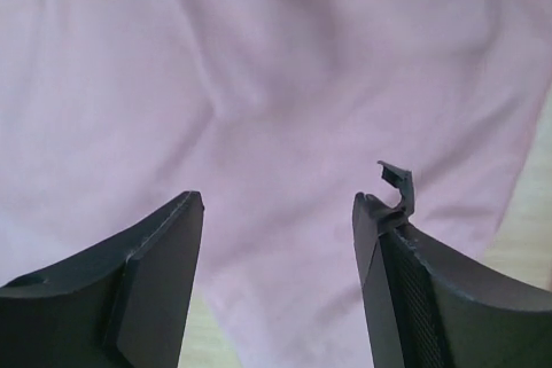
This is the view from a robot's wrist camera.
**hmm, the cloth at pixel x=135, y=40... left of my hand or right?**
Left.

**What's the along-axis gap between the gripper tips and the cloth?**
14.3 cm ahead.

